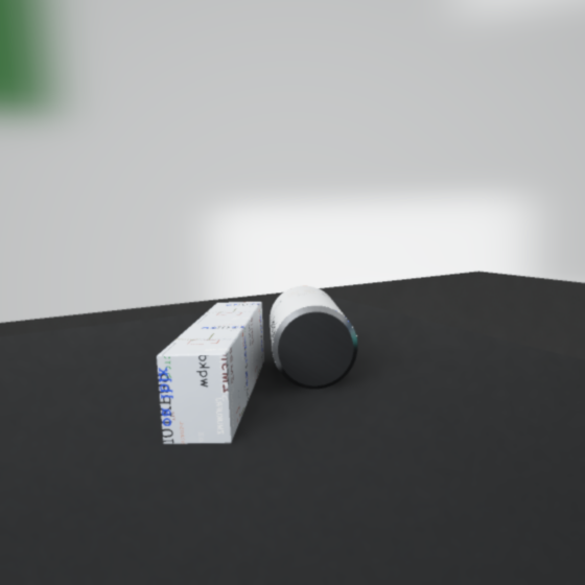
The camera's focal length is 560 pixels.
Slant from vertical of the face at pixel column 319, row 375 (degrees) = 0
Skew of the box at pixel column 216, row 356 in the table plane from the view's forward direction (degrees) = 4
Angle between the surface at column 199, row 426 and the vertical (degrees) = 0
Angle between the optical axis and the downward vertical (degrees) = 82
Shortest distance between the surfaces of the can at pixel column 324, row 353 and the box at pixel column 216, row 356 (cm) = 0.7
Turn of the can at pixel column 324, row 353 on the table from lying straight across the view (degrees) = 87
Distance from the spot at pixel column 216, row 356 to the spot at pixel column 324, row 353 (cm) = 11.9
